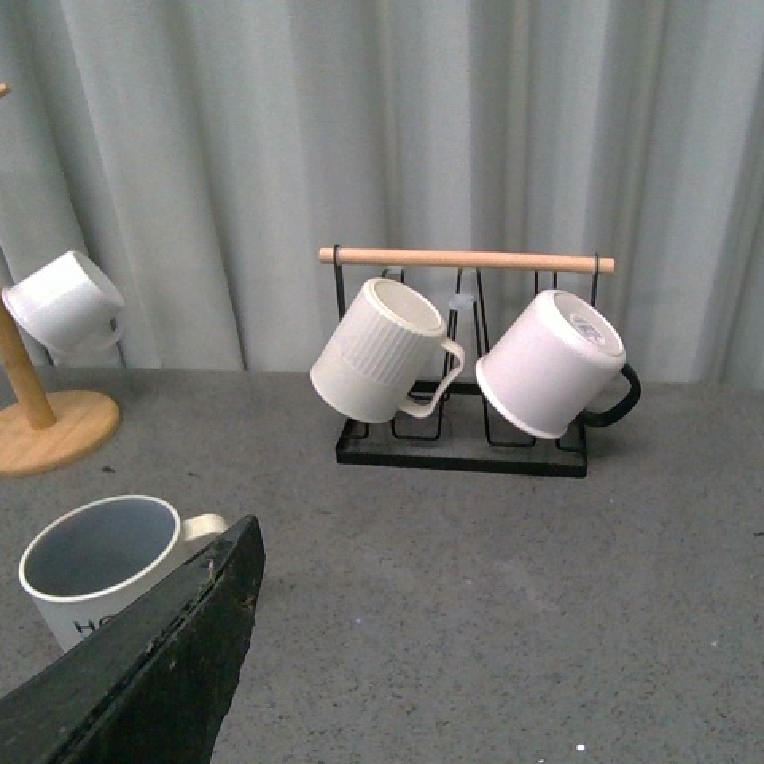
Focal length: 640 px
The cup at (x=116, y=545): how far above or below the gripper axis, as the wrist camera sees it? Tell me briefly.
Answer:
Approximately 21.3 centimeters down.
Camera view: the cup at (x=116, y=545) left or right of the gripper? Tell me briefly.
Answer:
I'd say left.
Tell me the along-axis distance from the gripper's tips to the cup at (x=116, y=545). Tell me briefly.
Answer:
Something like 21.7 centimeters.
